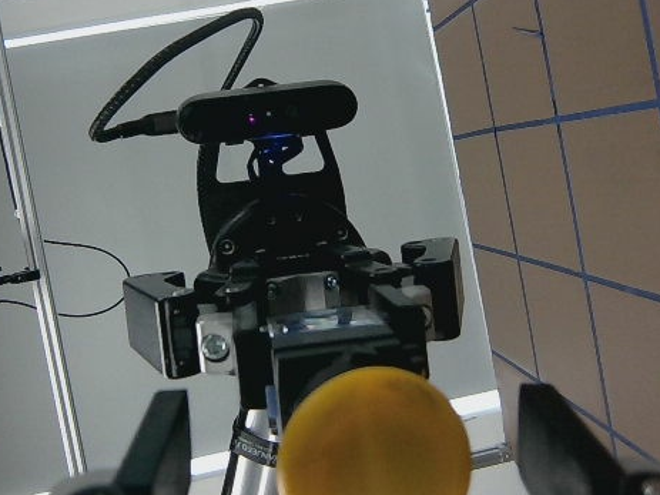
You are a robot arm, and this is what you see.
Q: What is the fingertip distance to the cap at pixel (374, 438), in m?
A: Approximately 0.018 m
